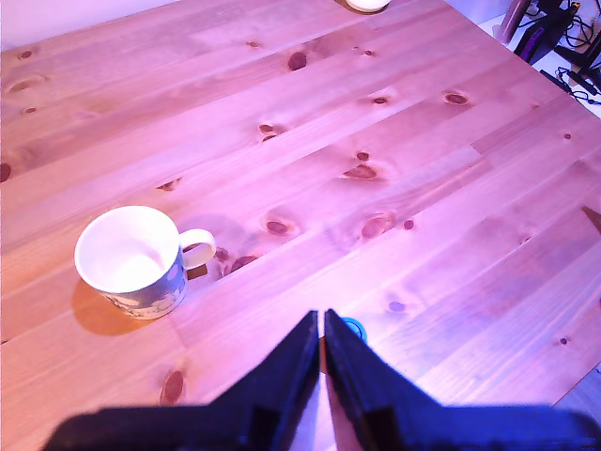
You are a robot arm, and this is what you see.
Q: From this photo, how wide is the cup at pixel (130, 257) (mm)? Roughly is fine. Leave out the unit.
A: 99
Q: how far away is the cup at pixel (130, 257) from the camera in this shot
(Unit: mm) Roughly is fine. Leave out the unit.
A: 422
